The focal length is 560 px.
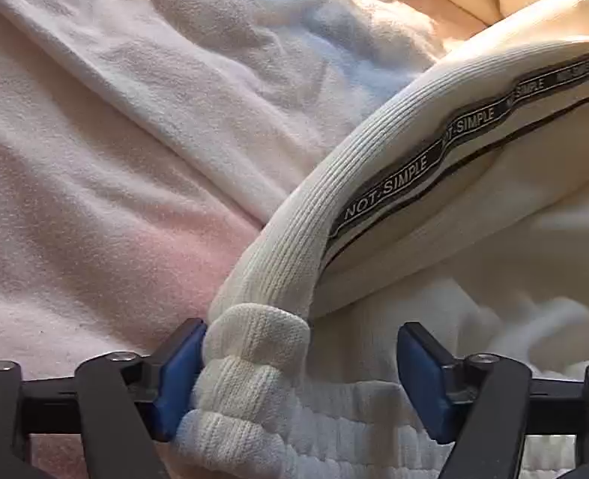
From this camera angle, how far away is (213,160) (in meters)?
0.21

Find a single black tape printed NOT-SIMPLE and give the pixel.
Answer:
(496,112)

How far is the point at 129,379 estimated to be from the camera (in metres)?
0.10

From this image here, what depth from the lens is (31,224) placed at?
0.539 feet

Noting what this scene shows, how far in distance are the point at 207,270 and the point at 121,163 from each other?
0.165ft

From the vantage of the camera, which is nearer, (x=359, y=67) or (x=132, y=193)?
(x=132, y=193)

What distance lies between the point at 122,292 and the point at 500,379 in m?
0.12

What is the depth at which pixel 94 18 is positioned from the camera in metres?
0.23

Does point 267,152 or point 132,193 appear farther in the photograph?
point 267,152

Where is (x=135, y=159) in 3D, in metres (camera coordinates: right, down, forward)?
(-0.059, -0.029, 0.200)

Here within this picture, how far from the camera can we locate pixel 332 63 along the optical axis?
0.961 ft

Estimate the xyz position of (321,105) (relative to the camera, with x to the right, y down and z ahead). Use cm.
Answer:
(1.3, -6.6, 27.2)

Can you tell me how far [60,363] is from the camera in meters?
0.15

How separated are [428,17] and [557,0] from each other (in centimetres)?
10.1

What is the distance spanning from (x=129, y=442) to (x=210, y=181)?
0.15 meters

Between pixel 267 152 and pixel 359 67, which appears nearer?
pixel 267 152

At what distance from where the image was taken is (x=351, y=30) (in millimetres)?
318

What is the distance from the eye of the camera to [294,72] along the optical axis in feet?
0.90
